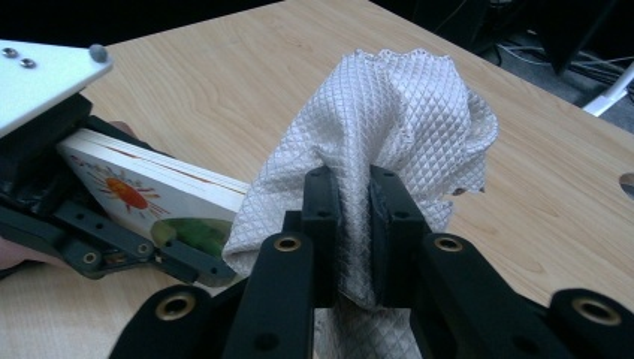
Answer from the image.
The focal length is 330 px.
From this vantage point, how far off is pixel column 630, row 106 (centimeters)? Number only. 144.5
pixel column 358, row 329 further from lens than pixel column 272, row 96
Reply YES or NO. NO
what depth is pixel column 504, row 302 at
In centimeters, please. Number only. 5.3
